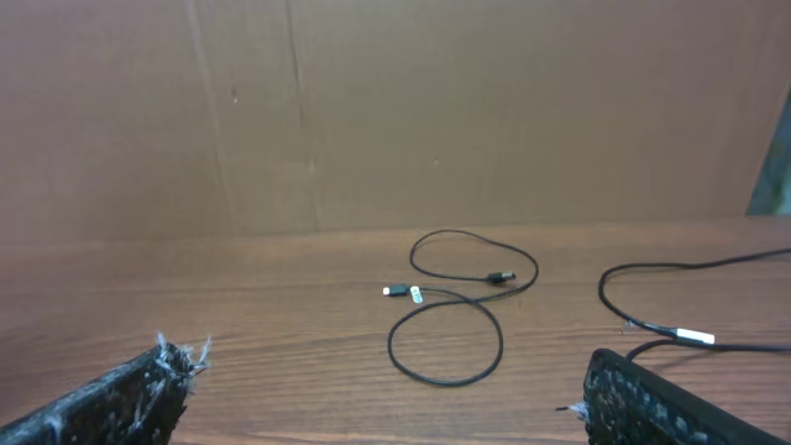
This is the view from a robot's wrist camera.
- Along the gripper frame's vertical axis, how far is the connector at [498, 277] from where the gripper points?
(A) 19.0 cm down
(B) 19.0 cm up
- A
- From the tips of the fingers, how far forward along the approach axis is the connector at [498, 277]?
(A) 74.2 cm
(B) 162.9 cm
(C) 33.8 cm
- C
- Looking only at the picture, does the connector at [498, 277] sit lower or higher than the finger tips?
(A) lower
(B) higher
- B
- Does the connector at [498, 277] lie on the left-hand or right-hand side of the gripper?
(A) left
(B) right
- B
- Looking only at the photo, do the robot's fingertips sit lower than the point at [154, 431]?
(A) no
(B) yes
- A
